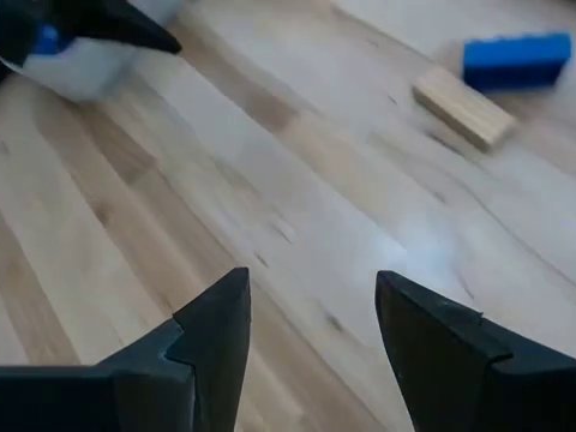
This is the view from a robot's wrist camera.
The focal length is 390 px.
camera range to the spot at (243, 330) = 9.2 centimeters
depth to the spot at (327, 70) = 34.8 centimeters
range the spot at (193, 19) to the spot at (327, 70) = 17.9 centimeters
further back: the spot at (253, 383) or the spot at (193, 19) = The spot at (193, 19)
the spot at (243, 330) / the spot at (131, 88) distance = 40.5 centimeters
